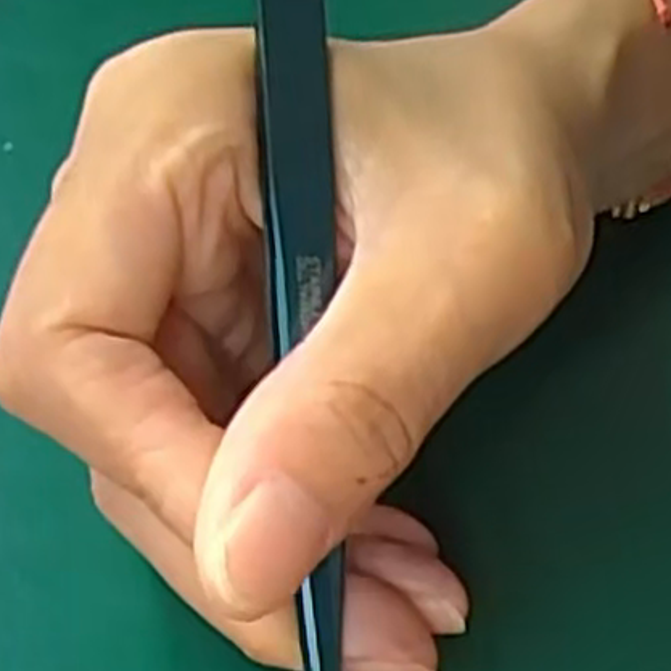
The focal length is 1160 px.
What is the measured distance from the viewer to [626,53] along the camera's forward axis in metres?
0.22

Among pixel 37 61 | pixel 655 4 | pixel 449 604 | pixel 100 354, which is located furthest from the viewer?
pixel 37 61

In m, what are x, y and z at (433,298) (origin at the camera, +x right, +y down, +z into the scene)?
(0.012, -0.005, 0.151)

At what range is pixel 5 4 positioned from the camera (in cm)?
29.8

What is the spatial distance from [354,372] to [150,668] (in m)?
0.06

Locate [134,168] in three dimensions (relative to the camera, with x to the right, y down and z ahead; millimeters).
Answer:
(-26, -22, 151)

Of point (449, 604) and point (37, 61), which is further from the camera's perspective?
point (37, 61)

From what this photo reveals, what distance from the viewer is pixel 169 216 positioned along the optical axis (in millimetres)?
152

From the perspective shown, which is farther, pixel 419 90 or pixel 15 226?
pixel 15 226

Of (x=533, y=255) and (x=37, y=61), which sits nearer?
(x=533, y=255)

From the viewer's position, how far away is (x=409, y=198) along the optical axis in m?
0.16

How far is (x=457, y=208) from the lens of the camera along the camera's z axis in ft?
0.51

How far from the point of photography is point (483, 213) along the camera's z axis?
15.4cm

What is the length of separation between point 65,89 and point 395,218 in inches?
6.07

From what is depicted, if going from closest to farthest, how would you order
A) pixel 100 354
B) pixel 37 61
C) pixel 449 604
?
pixel 100 354 → pixel 449 604 → pixel 37 61

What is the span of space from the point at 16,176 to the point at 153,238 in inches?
4.58

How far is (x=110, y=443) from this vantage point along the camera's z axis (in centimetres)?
14.4

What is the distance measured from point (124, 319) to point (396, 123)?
48 millimetres

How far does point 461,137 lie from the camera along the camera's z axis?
16.7 cm

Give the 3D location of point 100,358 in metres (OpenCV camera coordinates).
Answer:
(-0.030, 0.003, 0.145)

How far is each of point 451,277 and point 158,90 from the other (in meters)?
0.05

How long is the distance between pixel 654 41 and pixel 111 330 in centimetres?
13.0

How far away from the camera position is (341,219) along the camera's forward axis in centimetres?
16.6
